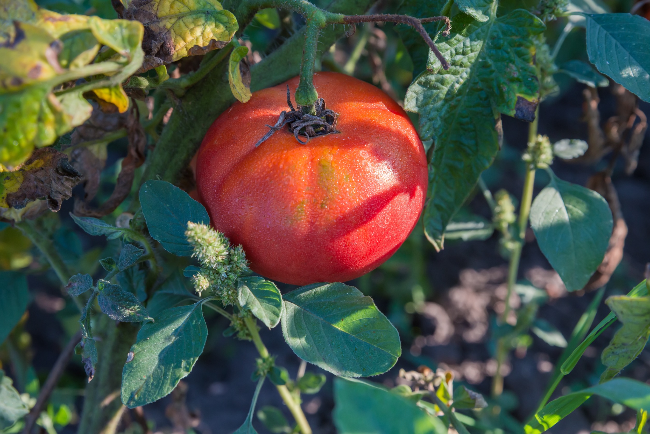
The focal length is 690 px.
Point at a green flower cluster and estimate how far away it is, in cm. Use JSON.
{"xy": [216, 262], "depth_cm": 24.8}
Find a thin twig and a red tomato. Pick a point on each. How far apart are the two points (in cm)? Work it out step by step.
Thin twig: pixel (407, 21), depth ~ 24.5 cm
Red tomato: pixel (315, 183), depth ~ 24.6 cm
Difference in the image plane ~ 6.6 cm
Depth difference = 24.6 - 24.5 = 0.1 cm
Straight-line distance = sqrt(difference in the image plane**2 + depth difference**2) = sqrt(6.6**2 + 0.1**2) = 6.6 cm
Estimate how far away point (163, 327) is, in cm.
25.5
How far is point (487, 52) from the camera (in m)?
0.27
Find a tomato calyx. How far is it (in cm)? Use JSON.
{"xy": [305, 121], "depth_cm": 25.8}
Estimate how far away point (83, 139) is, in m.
0.32
